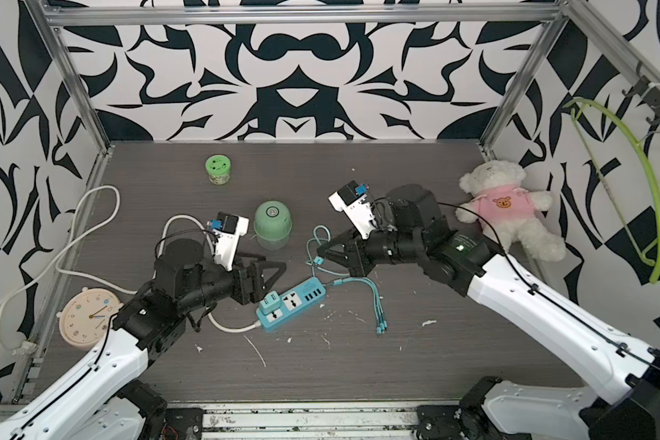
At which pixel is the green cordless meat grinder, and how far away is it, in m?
(273, 224), 0.924 m
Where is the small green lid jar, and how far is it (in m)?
(217, 166), 1.098 m
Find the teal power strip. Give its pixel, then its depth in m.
(305, 294), 0.894 m
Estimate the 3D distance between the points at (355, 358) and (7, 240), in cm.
76.5
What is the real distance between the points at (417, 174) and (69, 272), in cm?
92.9
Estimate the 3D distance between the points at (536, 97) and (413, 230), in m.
0.715
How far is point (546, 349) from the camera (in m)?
0.482
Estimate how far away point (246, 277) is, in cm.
65.0
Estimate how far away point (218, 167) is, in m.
1.098
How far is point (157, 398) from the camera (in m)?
0.672
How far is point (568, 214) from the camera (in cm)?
93.8
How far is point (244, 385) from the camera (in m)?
0.809
